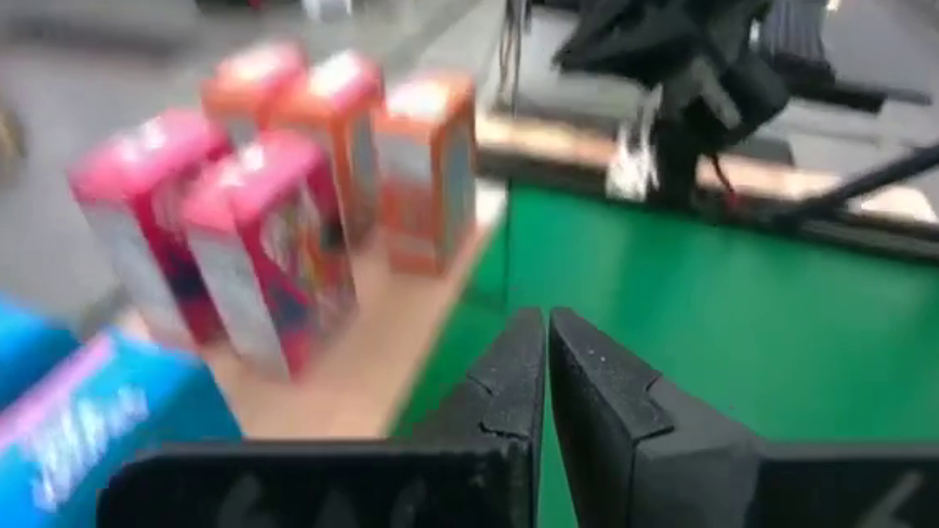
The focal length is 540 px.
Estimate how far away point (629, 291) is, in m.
0.604
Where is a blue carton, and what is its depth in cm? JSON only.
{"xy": [131, 398], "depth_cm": 16.6}
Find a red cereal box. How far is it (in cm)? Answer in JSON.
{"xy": [263, 220], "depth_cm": 25.5}
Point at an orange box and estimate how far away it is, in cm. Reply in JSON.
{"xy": [423, 116], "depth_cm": 32.3}
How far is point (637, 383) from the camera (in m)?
0.072
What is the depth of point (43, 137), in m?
2.390
